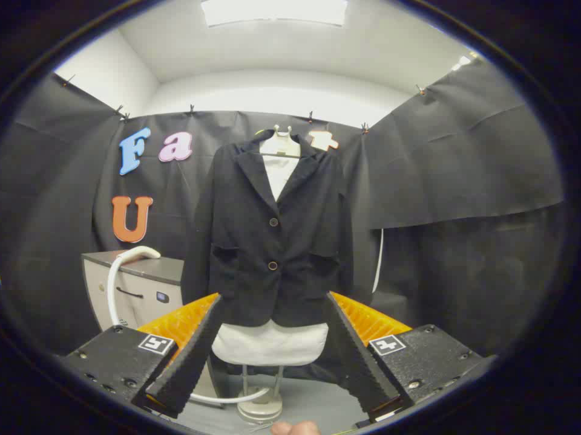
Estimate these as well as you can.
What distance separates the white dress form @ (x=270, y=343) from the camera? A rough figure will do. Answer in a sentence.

From where the picture was taken, the white dress form @ (x=270, y=343) is about 413mm away.

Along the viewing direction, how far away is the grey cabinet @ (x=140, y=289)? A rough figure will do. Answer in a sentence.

The distance from the camera to the grey cabinet @ (x=140, y=289) is 407mm.

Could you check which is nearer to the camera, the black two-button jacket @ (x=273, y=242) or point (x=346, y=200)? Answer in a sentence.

Comparing how far the black two-button jacket @ (x=273, y=242) and point (x=346, y=200) are from the camera, the nearer is the black two-button jacket @ (x=273, y=242).

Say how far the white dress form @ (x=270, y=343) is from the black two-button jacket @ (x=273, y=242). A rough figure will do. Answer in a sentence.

Going straight from the white dress form @ (x=270, y=343) to the black two-button jacket @ (x=273, y=242) covers 323mm.

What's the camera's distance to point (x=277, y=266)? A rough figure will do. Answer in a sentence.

The z-distance from the camera to point (x=277, y=266) is 472mm.

